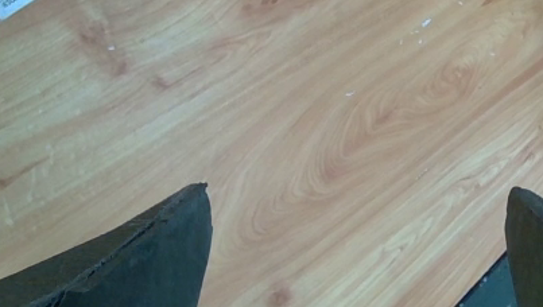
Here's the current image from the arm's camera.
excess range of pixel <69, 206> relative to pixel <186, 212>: 137 millimetres
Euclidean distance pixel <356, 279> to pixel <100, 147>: 185 millimetres
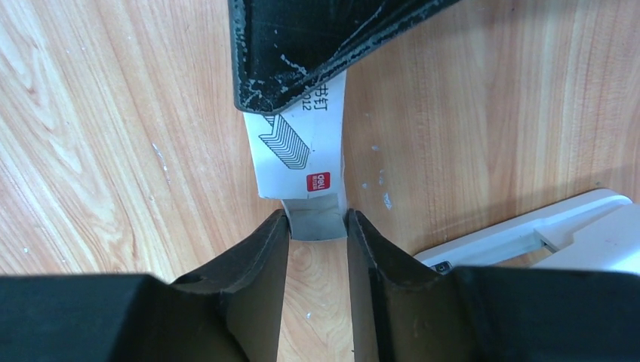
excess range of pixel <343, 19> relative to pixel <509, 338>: 38 millimetres
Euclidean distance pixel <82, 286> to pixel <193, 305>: 15 millimetres
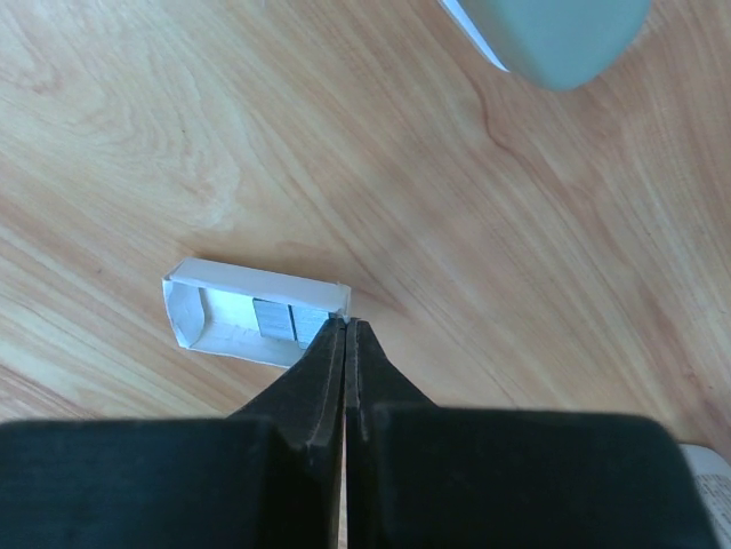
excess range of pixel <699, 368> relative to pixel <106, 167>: 75 millimetres
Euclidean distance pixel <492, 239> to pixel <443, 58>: 62 millimetres
